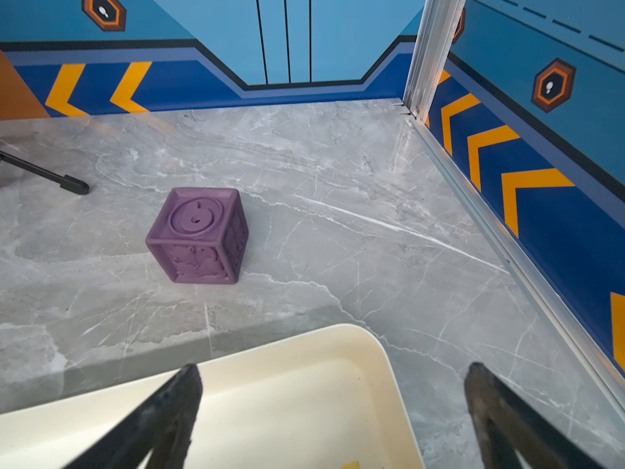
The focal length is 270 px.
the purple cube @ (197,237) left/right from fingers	left 10 centimetres
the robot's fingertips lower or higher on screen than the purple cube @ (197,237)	lower
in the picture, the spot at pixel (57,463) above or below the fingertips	below
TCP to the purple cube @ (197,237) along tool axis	11 centimetres
